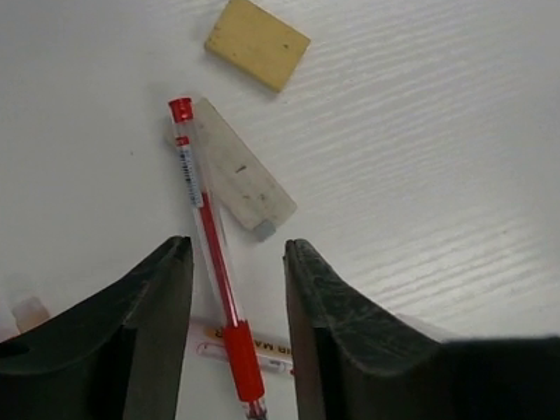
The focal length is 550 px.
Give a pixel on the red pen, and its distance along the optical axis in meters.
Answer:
(205, 202), 0.195 meters

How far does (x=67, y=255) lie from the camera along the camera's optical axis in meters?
0.207

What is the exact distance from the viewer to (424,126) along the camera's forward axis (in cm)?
21.4

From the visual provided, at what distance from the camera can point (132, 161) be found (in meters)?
0.204

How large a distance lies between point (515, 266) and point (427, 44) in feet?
0.318

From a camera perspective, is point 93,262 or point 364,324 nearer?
point 364,324

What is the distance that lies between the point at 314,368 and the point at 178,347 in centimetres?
5.7

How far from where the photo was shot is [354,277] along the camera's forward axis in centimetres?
22.1

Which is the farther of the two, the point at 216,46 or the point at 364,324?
the point at 216,46

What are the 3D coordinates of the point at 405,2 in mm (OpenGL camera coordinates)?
(47, 78, -205)

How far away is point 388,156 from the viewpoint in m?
0.214

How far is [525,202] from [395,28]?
0.286ft

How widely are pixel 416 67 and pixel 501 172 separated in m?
0.054

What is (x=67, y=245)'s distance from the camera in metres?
0.207

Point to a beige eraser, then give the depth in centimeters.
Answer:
(256,41), 19.0 centimeters

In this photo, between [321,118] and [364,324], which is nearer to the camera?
[364,324]

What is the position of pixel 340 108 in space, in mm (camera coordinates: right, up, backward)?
(23, 39, -209)

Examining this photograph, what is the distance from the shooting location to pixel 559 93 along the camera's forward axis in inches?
8.54

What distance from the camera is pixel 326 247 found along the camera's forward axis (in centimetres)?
21.7

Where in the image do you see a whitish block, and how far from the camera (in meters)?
(242, 167), 0.198 meters
